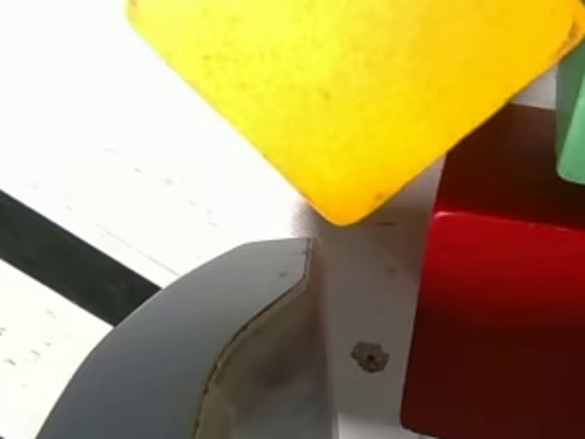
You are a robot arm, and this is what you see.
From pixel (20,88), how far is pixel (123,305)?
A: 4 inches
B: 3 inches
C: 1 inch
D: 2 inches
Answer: D
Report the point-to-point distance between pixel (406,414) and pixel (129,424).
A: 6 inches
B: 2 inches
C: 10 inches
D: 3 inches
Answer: B
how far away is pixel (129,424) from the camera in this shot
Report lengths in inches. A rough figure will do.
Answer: 3 inches
